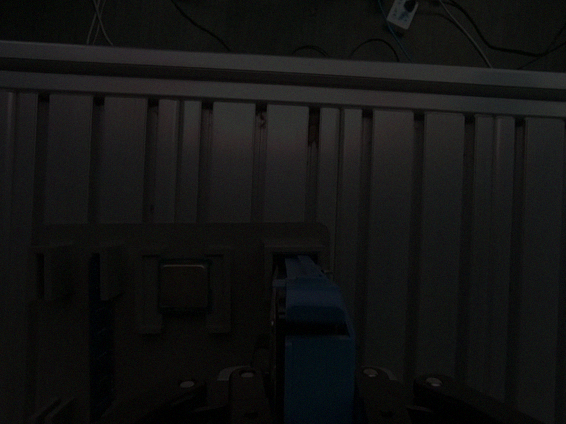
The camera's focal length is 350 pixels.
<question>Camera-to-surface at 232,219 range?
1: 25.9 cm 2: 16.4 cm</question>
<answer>1: 25.9 cm</answer>
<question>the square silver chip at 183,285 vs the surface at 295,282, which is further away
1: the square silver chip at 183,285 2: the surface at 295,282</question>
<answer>1: the square silver chip at 183,285</answer>
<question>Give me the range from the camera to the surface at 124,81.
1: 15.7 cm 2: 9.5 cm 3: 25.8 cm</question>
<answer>3: 25.8 cm</answer>
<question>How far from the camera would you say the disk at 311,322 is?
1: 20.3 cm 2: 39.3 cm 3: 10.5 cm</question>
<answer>3: 10.5 cm</answer>
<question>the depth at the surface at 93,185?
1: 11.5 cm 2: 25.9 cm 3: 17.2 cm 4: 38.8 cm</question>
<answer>2: 25.9 cm</answer>
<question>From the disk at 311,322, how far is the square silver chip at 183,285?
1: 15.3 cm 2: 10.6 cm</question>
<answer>1: 15.3 cm</answer>
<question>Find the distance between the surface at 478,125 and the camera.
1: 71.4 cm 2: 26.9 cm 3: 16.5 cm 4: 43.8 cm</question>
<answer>2: 26.9 cm</answer>
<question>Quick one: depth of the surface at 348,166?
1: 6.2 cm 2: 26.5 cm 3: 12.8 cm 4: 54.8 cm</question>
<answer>2: 26.5 cm</answer>
